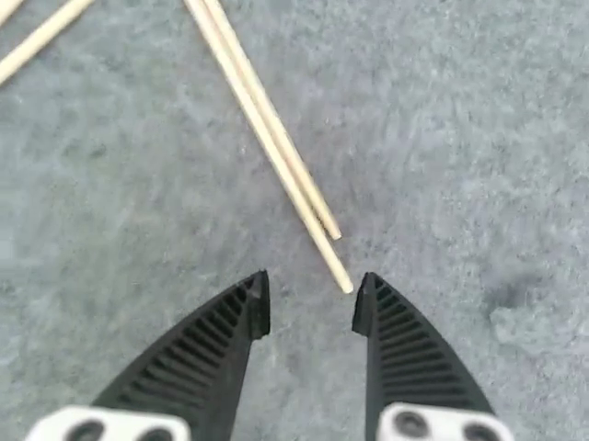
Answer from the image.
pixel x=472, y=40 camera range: 10.0 inches
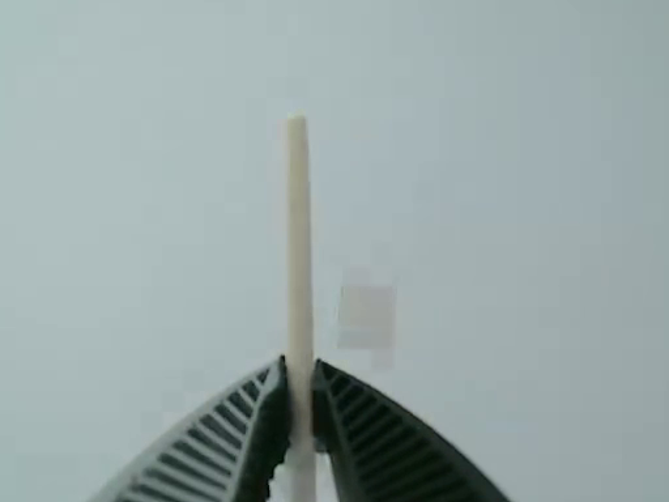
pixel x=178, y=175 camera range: 18.8 inches
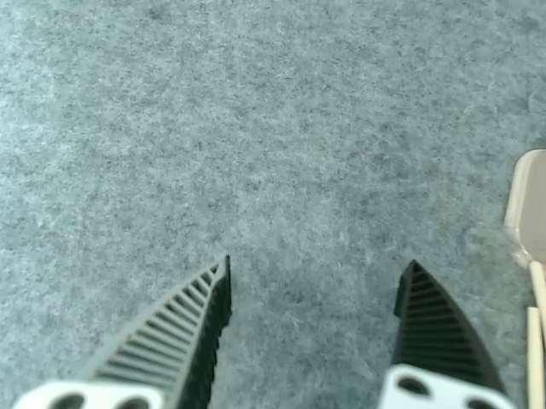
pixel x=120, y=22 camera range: 8.8 inches
